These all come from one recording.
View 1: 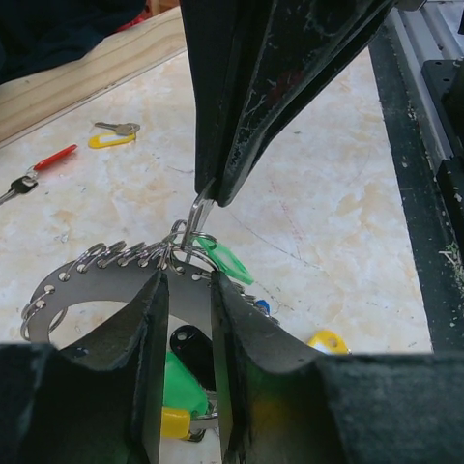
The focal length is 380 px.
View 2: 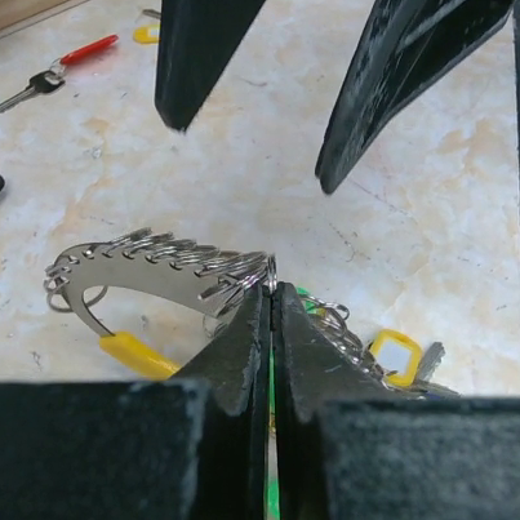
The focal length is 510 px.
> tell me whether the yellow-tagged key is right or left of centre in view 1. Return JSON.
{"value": "left"}
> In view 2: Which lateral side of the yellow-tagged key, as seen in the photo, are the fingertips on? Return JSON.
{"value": "left"}
